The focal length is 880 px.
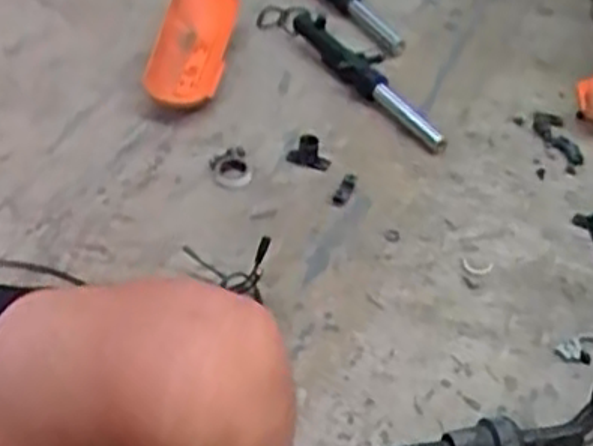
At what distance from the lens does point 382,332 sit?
92.0 centimetres

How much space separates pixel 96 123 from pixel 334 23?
35.6 cm

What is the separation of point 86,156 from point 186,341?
2.545ft

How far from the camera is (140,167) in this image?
3.614 feet

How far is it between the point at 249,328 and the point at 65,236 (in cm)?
67.2

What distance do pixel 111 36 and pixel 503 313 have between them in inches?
29.24

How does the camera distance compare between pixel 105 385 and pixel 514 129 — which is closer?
pixel 105 385

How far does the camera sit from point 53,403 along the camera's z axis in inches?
15.78

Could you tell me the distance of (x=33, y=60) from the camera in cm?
128.0

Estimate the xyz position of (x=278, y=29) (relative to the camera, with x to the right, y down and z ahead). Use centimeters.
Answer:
(-2.6, -27.9, 126.6)

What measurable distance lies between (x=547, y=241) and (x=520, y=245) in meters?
0.03

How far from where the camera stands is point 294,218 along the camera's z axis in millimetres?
1039

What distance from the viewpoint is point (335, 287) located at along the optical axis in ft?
3.17

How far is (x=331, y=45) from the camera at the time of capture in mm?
1203

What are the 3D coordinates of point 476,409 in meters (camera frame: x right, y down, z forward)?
(0.176, 0.181, 0.853)

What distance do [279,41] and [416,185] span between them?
13.11 inches

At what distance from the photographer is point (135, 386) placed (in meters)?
0.39

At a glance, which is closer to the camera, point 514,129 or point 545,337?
point 545,337

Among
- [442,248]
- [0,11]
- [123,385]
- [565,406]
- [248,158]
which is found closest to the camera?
[123,385]

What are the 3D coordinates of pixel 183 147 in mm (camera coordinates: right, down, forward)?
(-144, -96, 1129)

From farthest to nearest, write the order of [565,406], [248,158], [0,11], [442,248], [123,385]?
[0,11] → [248,158] → [442,248] → [565,406] → [123,385]

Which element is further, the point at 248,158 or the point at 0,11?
the point at 0,11

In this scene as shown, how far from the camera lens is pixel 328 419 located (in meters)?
0.85
